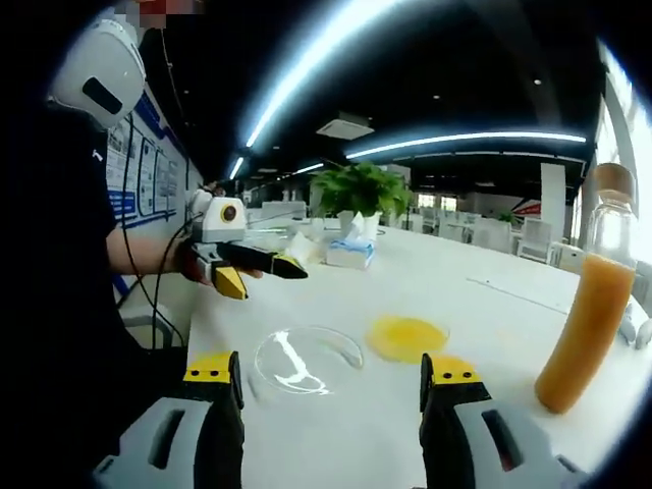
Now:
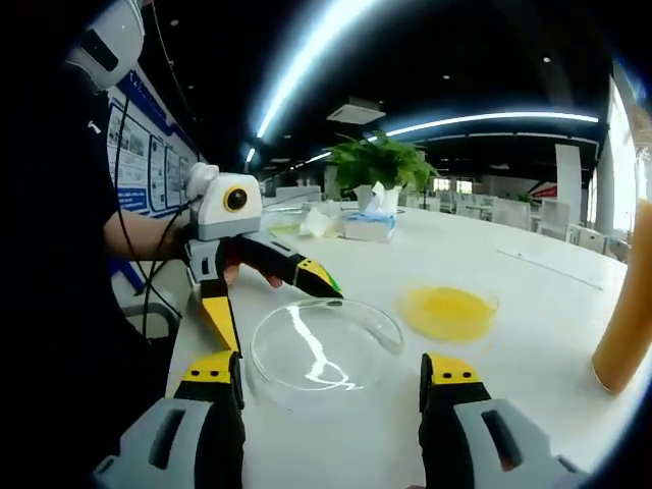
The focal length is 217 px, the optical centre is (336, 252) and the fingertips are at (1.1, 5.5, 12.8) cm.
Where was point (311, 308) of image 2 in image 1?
[295, 332]
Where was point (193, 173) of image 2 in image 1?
[196, 196]
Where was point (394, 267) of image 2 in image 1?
[367, 295]
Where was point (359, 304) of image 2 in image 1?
[332, 331]
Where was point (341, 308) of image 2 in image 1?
[318, 334]
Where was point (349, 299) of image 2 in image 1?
[325, 326]
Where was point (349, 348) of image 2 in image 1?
[324, 365]
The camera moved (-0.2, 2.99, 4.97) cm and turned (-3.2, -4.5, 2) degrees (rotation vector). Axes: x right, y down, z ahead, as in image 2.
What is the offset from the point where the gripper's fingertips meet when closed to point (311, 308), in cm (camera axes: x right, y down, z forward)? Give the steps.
Match in image 1: (295, 332)
Lens distortion: too large to triangulate
Estimated depth ≈ 18.9 cm
Right of the camera ≈ -2.3 cm
Down from the camera ≈ 5.0 cm
From the fingertips = (right, down, depth) − fingertips = (-2.3, 5.0, 18.9) − (1.1, 5.5, 12.8) = (-3.4, -0.5, 6.1) cm
Between the fingers? no
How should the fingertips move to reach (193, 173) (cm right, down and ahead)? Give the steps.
Match in image 1: (196, 196)
Lens distortion: too large to triangulate
Estimated depth ≈ 17.7 cm
Right of the camera ≈ -14.8 cm
Down from the camera ≈ -8.1 cm
From the fingertips = (right, down, depth) − fingertips = (-14.8, -8.1, 17.7) − (1.1, 5.5, 12.8) = (-15.9, -13.6, 4.9) cm
Between the fingers? no
